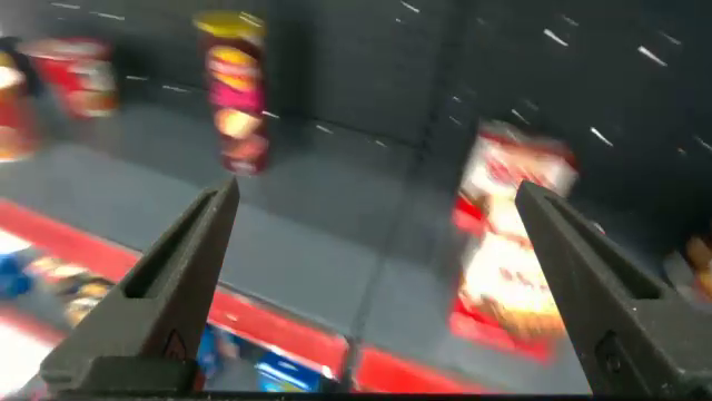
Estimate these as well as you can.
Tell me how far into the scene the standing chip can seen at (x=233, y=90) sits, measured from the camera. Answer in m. 0.448
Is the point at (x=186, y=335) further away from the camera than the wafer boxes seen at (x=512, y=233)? no
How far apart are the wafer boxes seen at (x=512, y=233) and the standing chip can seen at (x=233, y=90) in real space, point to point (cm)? 35.8
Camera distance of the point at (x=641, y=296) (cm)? 7.9
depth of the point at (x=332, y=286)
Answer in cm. 39.9
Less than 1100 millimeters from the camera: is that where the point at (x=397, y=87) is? yes
